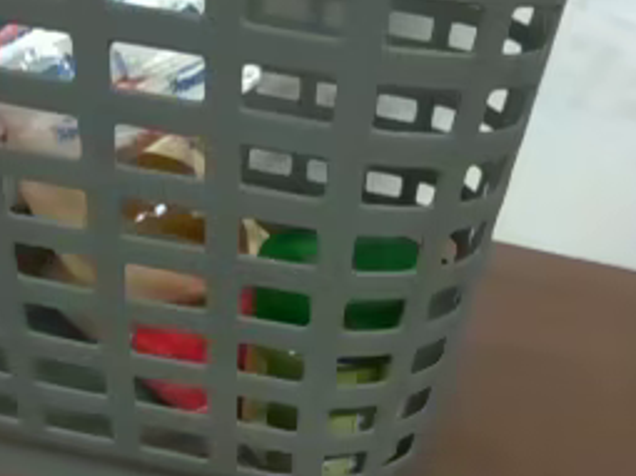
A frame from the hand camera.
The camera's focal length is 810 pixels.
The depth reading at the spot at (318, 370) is 27 cm.
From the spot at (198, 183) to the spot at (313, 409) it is 9 cm.
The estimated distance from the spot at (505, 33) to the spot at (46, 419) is 23 cm.
